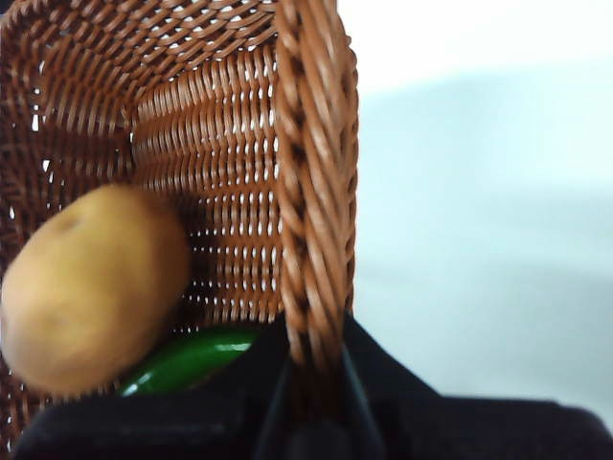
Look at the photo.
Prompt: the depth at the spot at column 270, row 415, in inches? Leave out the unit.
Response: 2.8

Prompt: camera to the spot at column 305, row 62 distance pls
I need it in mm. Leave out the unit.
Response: 98

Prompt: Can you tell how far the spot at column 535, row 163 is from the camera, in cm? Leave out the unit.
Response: 27.7

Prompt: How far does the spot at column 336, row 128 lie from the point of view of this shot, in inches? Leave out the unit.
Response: 3.9

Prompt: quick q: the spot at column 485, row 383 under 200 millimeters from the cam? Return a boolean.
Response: False

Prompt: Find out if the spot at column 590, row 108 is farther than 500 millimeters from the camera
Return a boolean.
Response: False

